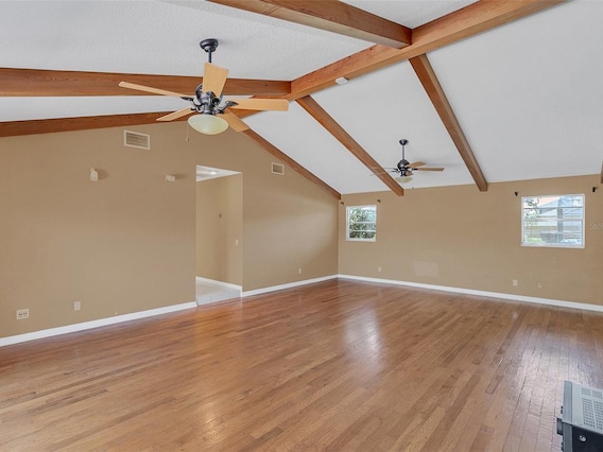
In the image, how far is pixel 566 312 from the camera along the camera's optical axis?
5.52 m

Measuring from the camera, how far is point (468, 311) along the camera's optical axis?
5.47 metres

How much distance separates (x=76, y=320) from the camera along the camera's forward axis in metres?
4.18

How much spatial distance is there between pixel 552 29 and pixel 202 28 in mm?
3268

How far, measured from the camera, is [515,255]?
6399 mm

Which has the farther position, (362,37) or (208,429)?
(362,37)

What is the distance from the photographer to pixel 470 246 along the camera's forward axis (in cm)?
690

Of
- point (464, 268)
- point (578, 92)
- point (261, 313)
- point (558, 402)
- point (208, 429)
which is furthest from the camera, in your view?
point (464, 268)

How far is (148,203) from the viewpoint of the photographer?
494 cm

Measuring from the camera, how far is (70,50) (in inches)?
92.5

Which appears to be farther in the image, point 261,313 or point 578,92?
point 261,313

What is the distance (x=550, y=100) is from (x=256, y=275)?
5.55 meters

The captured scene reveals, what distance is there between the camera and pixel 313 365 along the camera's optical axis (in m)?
3.25

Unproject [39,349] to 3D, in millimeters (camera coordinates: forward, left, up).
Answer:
(3536, 3094, -1460)

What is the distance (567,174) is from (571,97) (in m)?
2.54

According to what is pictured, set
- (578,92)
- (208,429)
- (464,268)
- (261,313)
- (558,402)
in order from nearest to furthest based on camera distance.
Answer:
(208,429)
(558,402)
(578,92)
(261,313)
(464,268)

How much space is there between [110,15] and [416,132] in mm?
4573

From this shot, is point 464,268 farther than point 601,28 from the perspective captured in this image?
Yes

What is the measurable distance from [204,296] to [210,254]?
159 centimetres

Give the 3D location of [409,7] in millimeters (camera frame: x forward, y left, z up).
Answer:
(2846, -962, 1962)

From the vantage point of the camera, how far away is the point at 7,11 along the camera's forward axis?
67.0 inches

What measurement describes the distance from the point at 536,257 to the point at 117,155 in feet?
25.1

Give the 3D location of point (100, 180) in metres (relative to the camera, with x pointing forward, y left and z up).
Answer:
(4.42, 2.94, 0.66)
